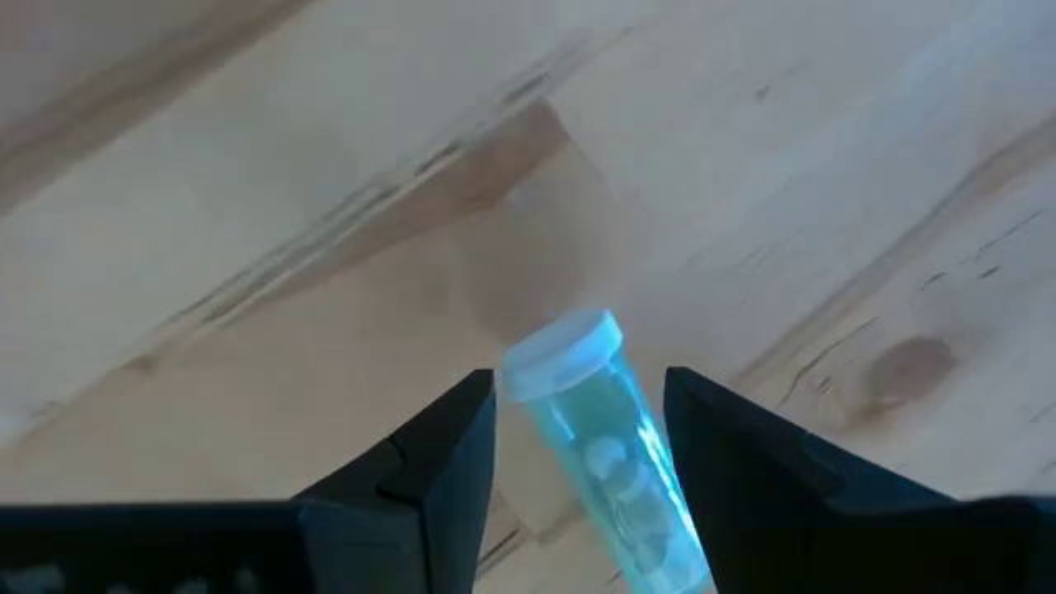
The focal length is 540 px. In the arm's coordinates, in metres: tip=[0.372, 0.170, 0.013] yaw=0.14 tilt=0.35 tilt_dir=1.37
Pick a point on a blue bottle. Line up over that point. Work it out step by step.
Blue bottle: at (598, 446)
Going straight down, the gripper lands at: (583, 380)
Offset right in the picture ≈ 0.004 m
Offset up in the picture ≈ -0.016 m
Picture right, in the arm's axes = (cos(yaw), sin(yaw)) = (cos(0.14), sin(0.14)) = (0.990, 0.140)
Picture up, in the arm's axes = (-sin(yaw), cos(yaw)) = (-0.140, 0.990)
Move = offset right × picture right + offset up × picture up = 0.004 × (0.990, 0.140) + (-0.016) × (-0.140, 0.990) = (0.006, -0.015) m
Target = tip + move = (0.372, 0.170) + (0.006, -0.015) = (0.378, 0.155) m
Distance to move = √(0.006² + (-0.015)²) = 0.016 m
Lined up before the move (within 0.02 m)? 0.016 < 0.02, so yes
